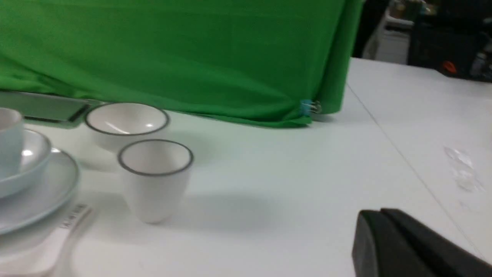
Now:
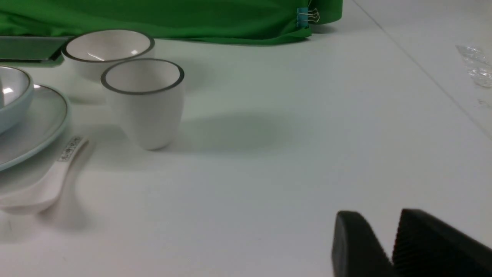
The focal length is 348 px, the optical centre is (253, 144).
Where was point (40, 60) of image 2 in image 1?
[59, 121]
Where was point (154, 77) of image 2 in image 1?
[166, 159]
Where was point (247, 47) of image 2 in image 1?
[251, 128]
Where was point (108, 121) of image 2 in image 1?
[114, 190]
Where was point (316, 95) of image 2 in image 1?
[311, 183]
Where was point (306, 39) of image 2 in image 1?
[307, 126]
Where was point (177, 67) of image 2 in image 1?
[187, 150]
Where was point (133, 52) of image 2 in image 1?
[149, 125]
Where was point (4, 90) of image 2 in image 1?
[24, 152]
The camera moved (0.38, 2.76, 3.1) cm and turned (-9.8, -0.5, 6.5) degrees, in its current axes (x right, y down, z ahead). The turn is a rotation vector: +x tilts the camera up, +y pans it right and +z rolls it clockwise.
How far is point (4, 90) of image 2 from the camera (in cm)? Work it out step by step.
Same point in image 1: (24, 152)
Lens distortion: small
Corrected for the turn = (24, 152) rotated by (9.8, 0.5, -6.5) degrees = (26, 118)
Shift in y = 118 - 90 = 28 px
Pixels from centre = 118 - 144 = -26 px
Depth = (focal length * move down - pixels from centre * move ahead) / shift = (348 * 2.76 - (-26) * 3.1) / 28 = (960.48 - (-80.6)) / 28 = 1041.08 / 28 = 37.2 cm
